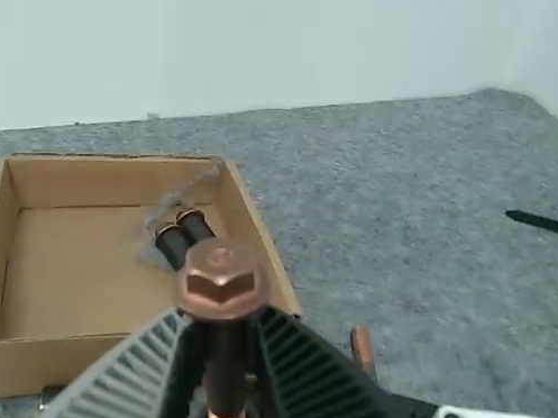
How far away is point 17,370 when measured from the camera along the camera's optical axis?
22.3cm

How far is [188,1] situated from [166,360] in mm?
385

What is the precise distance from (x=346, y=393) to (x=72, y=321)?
0.753 feet

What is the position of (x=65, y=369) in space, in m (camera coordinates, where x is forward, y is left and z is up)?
(0.230, 0.099, -0.074)

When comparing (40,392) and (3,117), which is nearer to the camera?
(40,392)

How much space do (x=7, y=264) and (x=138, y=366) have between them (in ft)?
0.797

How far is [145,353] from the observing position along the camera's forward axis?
0.323ft

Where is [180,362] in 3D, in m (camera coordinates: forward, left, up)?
(0.097, 0.019, -0.030)

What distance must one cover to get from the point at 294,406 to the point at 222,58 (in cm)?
42.4

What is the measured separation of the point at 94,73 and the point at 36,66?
0.146 ft

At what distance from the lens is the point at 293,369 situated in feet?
0.311

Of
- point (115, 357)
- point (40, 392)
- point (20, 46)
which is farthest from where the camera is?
point (20, 46)

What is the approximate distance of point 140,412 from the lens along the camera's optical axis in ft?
0.269

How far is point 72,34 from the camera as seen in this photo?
0.398m

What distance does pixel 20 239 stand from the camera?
1.037ft

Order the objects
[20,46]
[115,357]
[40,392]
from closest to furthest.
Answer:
[115,357] → [40,392] → [20,46]

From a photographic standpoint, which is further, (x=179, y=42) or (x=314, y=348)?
(x=179, y=42)

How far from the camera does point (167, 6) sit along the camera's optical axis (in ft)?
1.367

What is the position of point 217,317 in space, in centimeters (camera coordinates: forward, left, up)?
(10.8, 1.3, -2.3)

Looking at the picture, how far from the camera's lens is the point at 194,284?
0.368ft

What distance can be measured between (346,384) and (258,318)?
0.029 metres

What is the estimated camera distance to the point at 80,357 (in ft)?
0.753

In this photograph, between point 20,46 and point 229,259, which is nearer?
point 229,259
